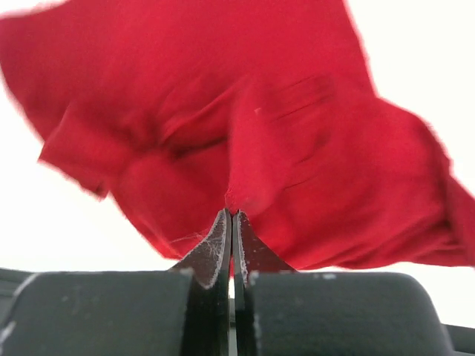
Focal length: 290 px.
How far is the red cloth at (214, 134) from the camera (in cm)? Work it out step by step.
Real span ≈ 41.9 cm
Edge pixels: (39, 134), (431, 134)
Span in pixels = 431 - 39 = 392 px
Depth = focal length × real span / span in pixels = 290 × 41.9 / 392 = 31.0 cm
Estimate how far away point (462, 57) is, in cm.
31.8
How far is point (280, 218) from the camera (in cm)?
29.7
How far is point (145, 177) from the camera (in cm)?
26.0
